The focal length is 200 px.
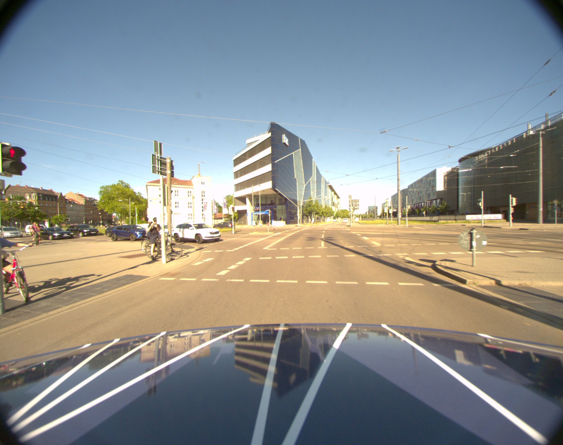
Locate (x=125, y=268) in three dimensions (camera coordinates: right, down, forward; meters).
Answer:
(-6.05, 1.67, 7.62)

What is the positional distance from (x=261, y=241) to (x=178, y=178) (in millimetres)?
59908

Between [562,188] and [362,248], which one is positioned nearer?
[362,248]

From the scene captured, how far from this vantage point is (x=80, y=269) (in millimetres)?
7390

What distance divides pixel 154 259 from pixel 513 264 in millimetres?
12866

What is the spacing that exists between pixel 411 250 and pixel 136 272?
455 inches

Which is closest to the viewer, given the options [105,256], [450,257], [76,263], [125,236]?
[450,257]

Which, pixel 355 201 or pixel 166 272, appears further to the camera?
pixel 355 201

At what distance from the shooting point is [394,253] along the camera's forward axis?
29.1ft

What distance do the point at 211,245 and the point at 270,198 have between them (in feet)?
133

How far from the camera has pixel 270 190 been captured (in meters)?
46.7

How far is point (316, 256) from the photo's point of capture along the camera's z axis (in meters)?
8.92

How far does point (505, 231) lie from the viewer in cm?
1854

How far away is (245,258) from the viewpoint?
9.25m

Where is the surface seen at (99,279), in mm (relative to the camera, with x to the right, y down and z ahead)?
(-5739, 1706, 6202)

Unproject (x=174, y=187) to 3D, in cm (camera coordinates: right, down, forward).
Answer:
(-3224, -1096, 5895)

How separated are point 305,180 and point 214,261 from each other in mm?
58487

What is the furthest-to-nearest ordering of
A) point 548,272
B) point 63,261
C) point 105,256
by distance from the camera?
point 105,256, point 63,261, point 548,272

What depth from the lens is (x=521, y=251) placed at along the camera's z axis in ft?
27.3

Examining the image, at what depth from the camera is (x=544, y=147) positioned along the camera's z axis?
50.7 m

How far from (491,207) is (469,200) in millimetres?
9233

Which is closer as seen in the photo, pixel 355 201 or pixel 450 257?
pixel 450 257

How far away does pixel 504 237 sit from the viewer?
1367 centimetres
